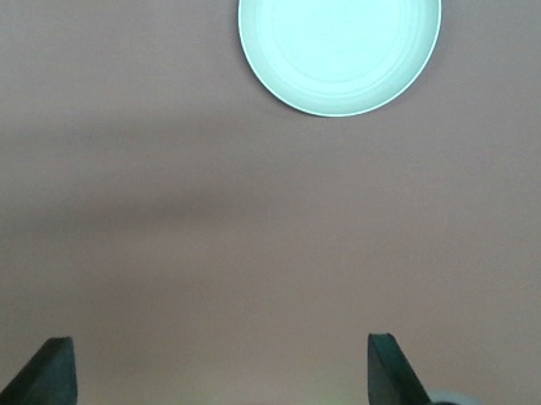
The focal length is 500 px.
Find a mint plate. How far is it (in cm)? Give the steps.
Pixel: (340, 9)
Endpoints: (237, 20), (440, 4)
Apparent span = √((440 − 237)² + (20 − 4)²) = 204 px
Real span ≈ 22.7 cm
Distance from the camera = focal length × real span / apparent span = 500 × 22.7 / 204 = 55.6 cm
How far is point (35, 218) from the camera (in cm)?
63.9
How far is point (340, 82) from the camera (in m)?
0.585
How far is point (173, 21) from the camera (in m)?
0.576
